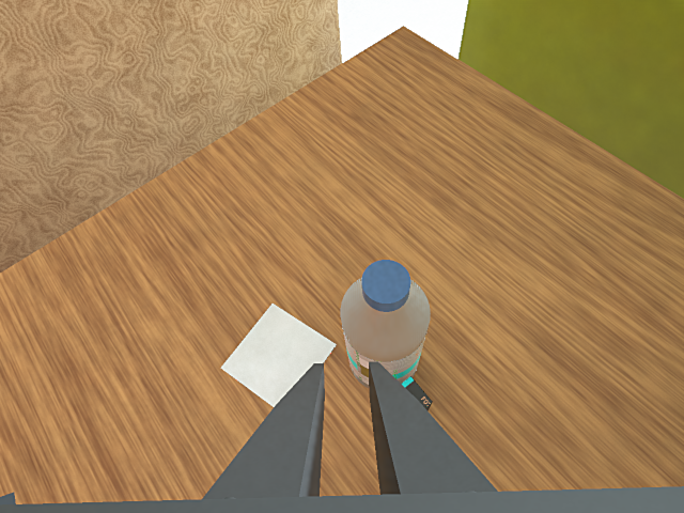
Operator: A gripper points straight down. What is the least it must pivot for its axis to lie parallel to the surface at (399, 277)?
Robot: 90 deg
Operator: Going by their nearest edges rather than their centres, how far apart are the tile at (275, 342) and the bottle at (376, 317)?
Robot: 1.3 cm
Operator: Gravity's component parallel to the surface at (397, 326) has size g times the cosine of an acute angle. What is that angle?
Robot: 31 deg
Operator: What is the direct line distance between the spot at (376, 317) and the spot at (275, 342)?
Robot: 16.7 cm
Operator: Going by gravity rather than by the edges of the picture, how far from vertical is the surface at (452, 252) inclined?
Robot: 90 deg
